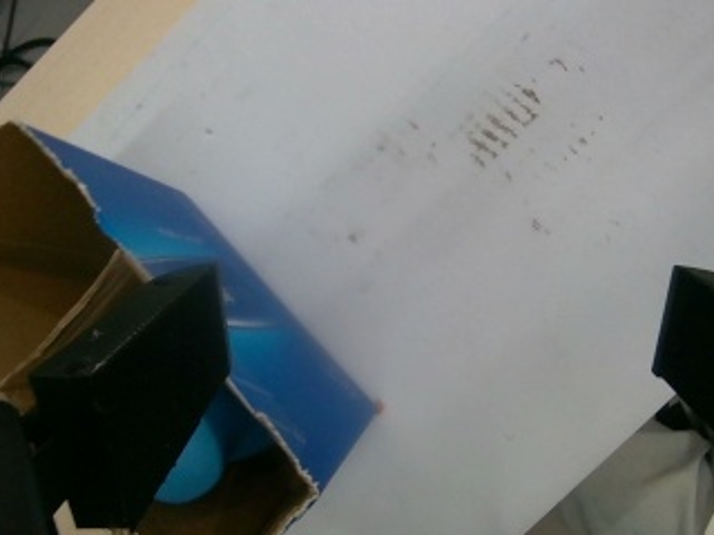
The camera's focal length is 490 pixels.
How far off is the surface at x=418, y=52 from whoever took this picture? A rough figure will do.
0.39 m.

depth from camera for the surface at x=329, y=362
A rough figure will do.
0.38 m.

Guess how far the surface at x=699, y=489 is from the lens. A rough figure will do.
0.45 m.

